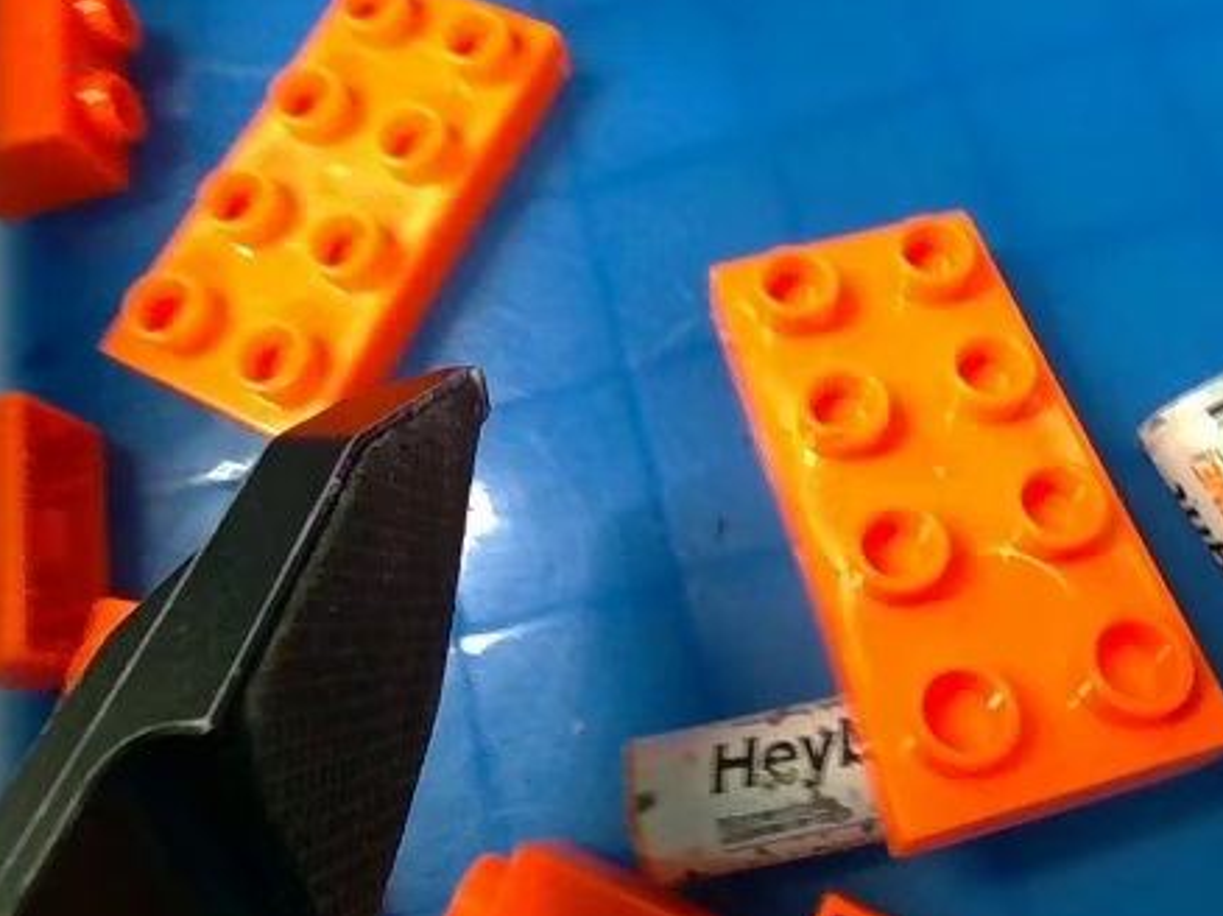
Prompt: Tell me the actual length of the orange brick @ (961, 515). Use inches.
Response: 2.5 inches

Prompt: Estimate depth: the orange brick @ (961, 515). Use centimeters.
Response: 11.0 centimeters

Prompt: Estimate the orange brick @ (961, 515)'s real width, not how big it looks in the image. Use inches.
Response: 1.2 inches

